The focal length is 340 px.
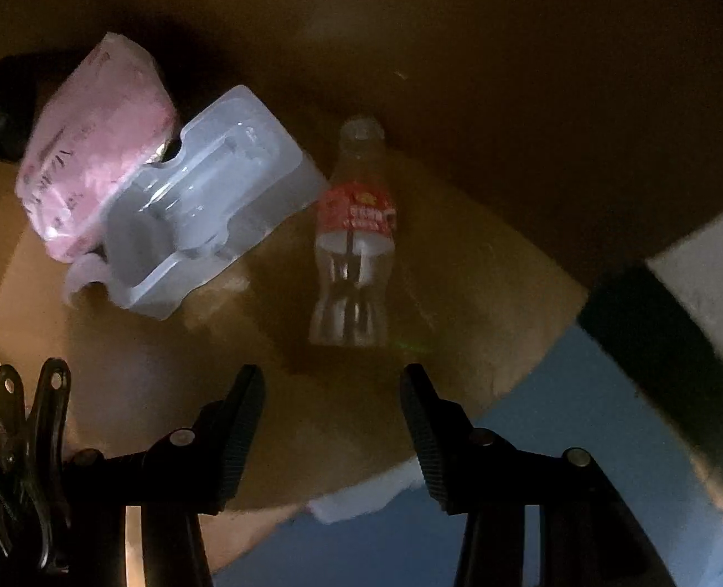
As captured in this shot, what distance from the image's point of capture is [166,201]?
5.72 inches

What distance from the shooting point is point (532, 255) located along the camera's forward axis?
5.10 inches

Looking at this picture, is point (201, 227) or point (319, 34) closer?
point (319, 34)

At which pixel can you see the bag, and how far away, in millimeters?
(95,146), 130 millimeters

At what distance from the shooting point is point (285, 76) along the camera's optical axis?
0.140 meters

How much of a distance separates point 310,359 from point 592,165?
125 millimetres

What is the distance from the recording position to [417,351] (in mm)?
133

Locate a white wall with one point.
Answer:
(721,245)

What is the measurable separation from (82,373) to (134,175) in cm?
13.2

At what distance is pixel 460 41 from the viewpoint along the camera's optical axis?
68mm

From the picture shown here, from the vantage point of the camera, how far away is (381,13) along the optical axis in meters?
0.073

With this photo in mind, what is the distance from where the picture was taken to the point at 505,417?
214 millimetres

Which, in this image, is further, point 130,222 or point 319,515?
point 319,515

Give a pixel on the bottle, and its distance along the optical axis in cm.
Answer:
(355, 234), 12.1 cm

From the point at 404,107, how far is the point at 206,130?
9.8cm

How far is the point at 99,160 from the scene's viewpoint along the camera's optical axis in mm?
133

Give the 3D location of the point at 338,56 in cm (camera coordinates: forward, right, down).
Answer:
(10.4, -0.7, -8.8)

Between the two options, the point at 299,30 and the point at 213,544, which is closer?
the point at 299,30

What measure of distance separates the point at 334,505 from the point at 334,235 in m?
0.200

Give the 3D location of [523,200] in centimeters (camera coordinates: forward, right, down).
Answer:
(11.2, 6.0, -3.3)
